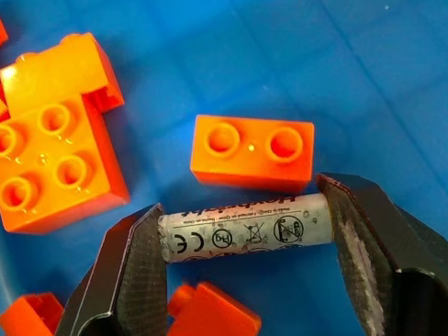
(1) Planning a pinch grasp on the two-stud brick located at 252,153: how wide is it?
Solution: It measures about 19 millimeters.
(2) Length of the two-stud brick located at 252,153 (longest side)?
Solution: I'd say 32 millimeters.
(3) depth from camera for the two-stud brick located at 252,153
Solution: That's 95 millimeters.
